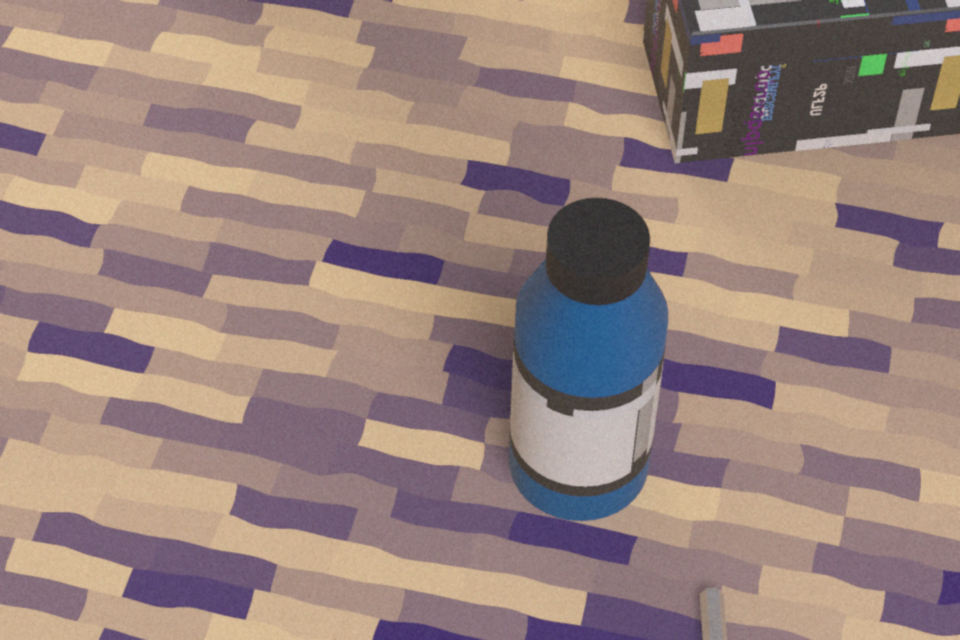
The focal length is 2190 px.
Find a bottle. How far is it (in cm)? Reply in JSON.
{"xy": [587, 364], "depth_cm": 64.7}
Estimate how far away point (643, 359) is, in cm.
65.1
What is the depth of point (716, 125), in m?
0.793
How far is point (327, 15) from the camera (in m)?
0.851
